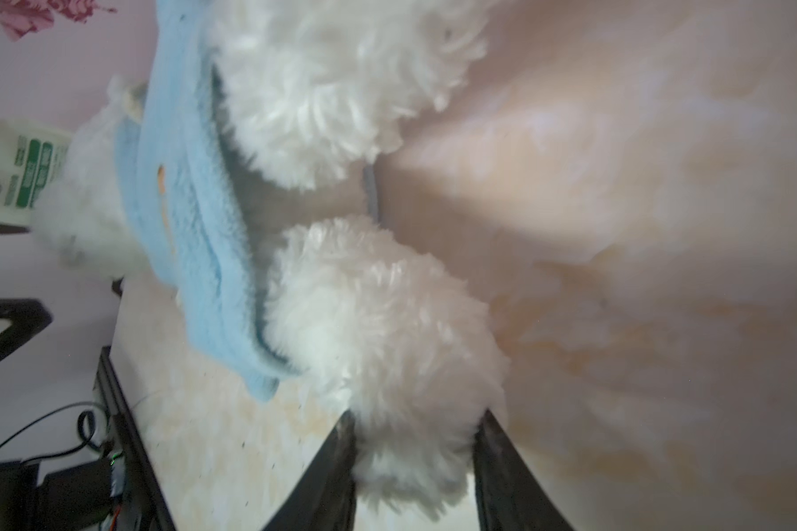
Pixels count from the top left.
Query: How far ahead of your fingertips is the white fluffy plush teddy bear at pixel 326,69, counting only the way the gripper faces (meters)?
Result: 0.022 m
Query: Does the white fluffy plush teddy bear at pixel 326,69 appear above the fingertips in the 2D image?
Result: yes
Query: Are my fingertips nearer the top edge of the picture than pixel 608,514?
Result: yes
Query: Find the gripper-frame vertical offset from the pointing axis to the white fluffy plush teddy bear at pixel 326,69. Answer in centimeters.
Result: 9.2 cm up
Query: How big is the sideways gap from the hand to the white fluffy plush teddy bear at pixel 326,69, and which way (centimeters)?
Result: 2.0 cm to the left
